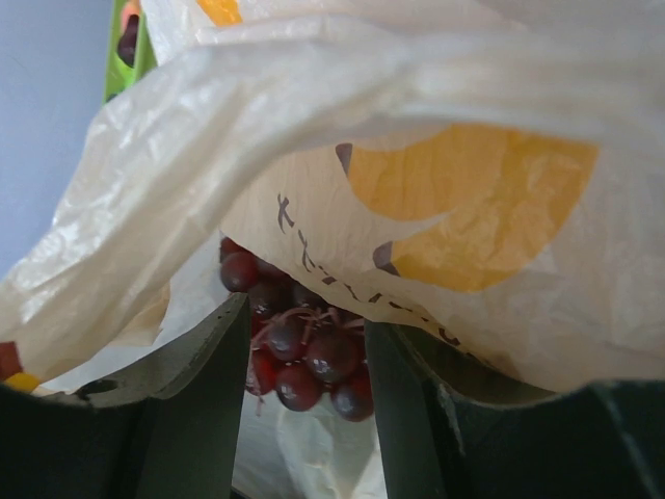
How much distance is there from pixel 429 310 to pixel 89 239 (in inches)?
3.17

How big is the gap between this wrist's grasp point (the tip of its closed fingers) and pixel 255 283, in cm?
6.5

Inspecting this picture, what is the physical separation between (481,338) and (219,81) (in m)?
0.081

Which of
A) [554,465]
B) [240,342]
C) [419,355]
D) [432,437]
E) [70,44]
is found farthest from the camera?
[70,44]

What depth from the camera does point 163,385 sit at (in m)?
0.073

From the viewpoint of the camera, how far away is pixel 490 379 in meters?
0.078

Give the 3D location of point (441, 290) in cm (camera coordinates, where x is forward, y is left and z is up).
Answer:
(10.2, -2.4, -0.9)

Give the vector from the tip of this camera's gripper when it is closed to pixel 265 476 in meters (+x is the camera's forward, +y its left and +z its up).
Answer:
(0.121, 0.033, -0.121)

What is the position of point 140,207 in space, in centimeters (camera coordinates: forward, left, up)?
(10.0, 4.3, 1.0)

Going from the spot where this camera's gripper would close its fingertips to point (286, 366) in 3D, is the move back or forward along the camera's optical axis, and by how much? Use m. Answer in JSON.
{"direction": "forward", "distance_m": 0.037}

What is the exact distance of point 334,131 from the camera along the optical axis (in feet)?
0.322

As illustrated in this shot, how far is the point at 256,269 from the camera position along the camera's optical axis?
0.684ft

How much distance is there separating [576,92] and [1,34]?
89.2 centimetres

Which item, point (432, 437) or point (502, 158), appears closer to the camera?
point (432, 437)

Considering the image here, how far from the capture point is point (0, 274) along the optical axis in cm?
65.0

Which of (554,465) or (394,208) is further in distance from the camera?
(394,208)

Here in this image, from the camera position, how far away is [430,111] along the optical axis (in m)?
0.094

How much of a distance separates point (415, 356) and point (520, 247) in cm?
3.0

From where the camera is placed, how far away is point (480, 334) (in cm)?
10.1

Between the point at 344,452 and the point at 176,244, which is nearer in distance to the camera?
the point at 176,244

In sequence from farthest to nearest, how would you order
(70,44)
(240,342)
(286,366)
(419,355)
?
(70,44) > (286,366) > (240,342) > (419,355)

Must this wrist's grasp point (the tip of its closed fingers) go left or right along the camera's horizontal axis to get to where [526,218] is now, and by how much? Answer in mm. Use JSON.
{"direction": "right", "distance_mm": 47}

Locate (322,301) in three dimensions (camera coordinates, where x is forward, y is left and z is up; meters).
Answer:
(0.195, 0.005, -0.023)

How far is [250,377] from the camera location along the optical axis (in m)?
0.192

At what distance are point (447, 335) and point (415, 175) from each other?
0.039 m

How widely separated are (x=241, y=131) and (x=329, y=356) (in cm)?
10.3

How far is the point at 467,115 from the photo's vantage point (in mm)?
92
